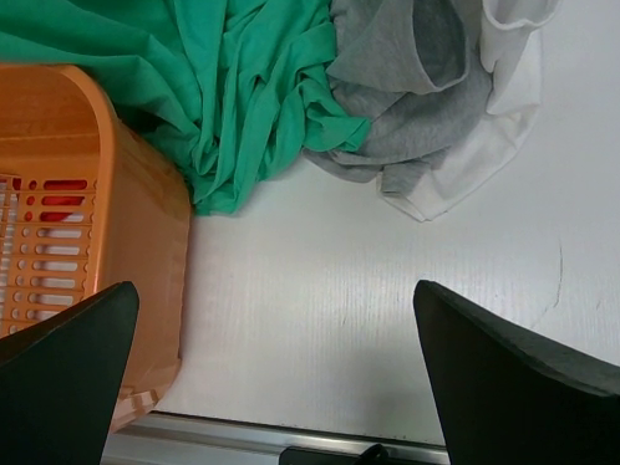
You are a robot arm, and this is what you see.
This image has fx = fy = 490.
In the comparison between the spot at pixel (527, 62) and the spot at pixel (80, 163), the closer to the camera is the spot at pixel (527, 62).
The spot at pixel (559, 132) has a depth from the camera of 0.399 metres.
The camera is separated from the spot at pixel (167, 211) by 0.374 metres.
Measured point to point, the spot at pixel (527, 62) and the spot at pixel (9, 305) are 0.499 metres apart.
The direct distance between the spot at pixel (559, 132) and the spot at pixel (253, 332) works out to 0.299 metres.
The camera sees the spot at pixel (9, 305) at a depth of 0.448 metres.
